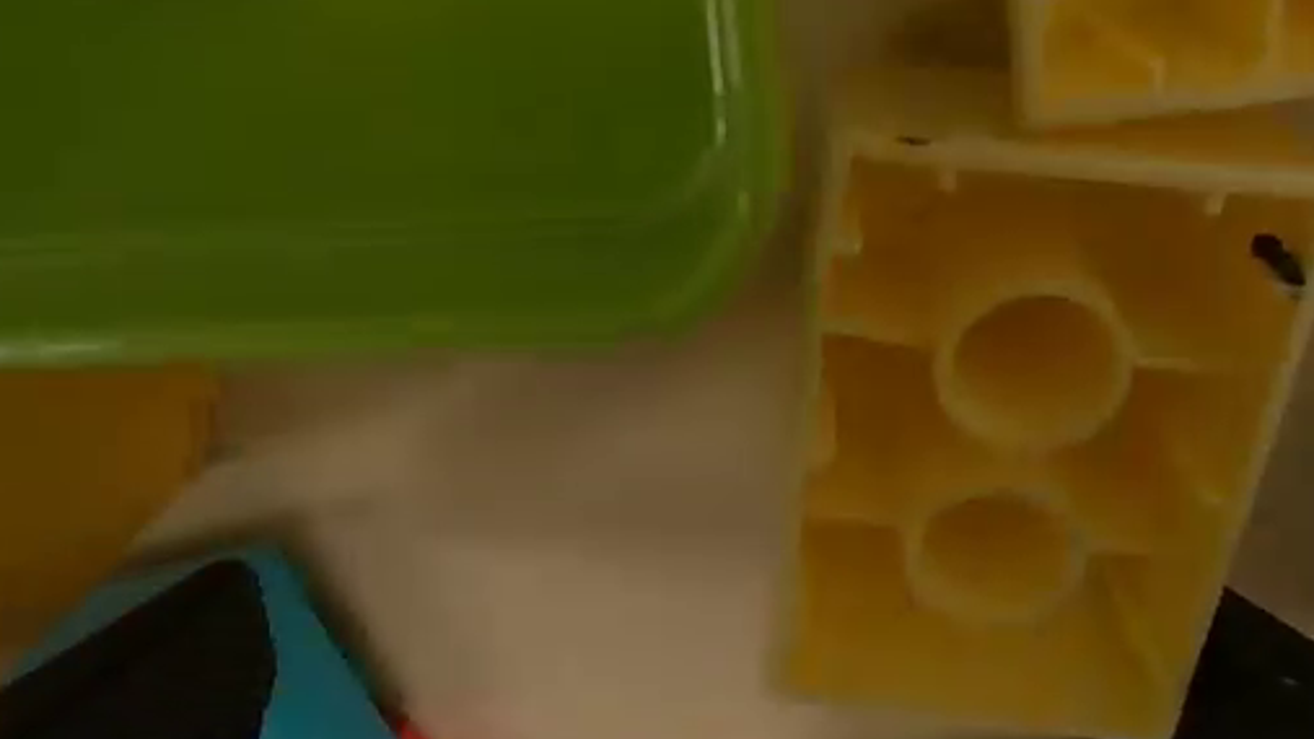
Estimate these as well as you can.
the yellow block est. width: 0.030 meters
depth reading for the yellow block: 0.069 meters
